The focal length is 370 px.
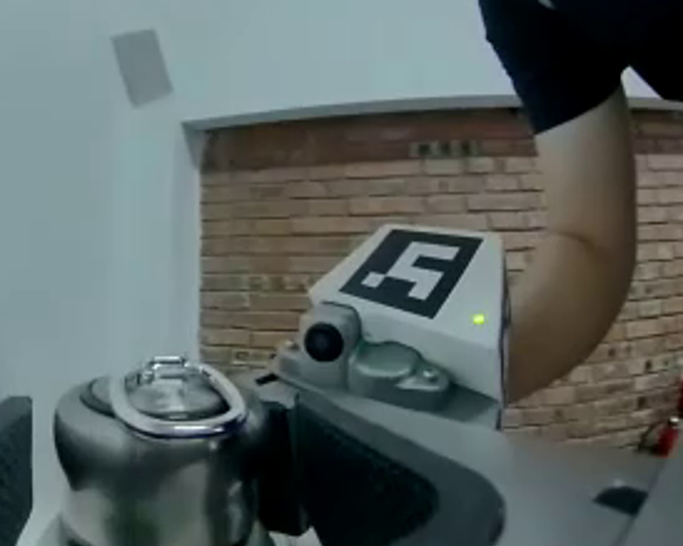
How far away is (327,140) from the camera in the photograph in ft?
4.000

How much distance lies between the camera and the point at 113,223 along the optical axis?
2.926ft

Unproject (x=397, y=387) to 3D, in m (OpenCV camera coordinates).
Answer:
(0.024, 0.046, 0.161)

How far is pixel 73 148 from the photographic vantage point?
2.233 ft

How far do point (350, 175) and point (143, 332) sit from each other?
0.804 meters

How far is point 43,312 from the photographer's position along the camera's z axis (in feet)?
1.971

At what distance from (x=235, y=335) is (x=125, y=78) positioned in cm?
89.9

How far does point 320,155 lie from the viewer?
4.000ft

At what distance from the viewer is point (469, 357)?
0.155 meters

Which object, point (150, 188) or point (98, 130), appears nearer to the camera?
point (98, 130)

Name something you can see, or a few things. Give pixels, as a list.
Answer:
- silver lid (150, 457)

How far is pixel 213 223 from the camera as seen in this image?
1.187m

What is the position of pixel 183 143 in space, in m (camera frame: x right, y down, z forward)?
(-0.465, -0.403, 1.042)

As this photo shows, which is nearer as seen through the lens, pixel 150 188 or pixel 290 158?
pixel 150 188

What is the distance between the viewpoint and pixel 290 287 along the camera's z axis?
122.3 cm

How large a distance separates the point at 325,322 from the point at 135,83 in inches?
43.33

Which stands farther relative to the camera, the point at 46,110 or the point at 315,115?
the point at 315,115

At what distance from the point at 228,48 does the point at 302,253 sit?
70.2 cm
